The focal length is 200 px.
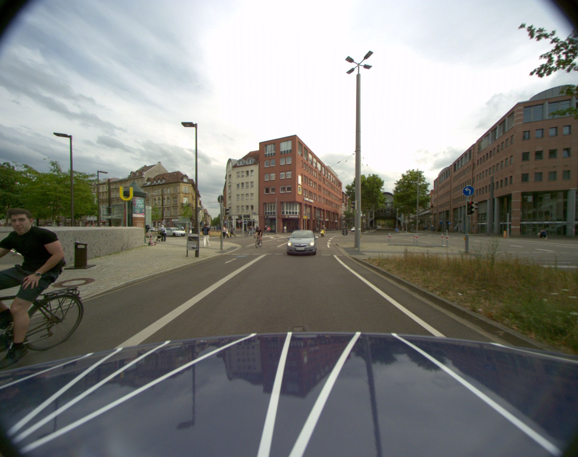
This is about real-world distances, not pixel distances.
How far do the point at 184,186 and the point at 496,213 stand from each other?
75.5 meters

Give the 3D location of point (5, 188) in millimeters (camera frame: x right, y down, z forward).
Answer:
(-31375, -4673, 22351)

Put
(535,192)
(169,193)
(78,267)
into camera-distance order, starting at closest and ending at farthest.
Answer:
(78,267)
(535,192)
(169,193)

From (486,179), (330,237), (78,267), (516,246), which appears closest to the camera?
(78,267)

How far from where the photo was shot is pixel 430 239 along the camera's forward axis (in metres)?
22.7

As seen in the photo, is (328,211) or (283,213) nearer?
(283,213)

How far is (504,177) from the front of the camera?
111ft

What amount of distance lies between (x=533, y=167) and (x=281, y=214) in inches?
1674

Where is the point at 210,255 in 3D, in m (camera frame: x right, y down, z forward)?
(-4.87, 1.52, 12.36)

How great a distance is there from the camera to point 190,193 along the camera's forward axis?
64081mm

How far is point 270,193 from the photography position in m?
48.7

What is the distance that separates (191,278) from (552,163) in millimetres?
48167

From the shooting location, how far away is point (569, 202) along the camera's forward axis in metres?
28.8

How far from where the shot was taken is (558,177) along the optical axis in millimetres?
29006

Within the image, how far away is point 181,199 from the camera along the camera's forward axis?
62.6 meters

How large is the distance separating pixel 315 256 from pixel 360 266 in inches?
113

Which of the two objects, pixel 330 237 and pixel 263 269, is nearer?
pixel 263 269

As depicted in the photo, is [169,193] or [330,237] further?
[169,193]

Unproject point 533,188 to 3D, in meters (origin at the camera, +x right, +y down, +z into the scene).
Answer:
(36.11, -6.26, 30.17)

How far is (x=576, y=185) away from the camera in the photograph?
1114 inches

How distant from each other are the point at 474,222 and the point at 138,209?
6119 centimetres

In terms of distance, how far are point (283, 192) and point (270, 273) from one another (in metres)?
41.4

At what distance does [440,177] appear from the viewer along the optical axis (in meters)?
75.2
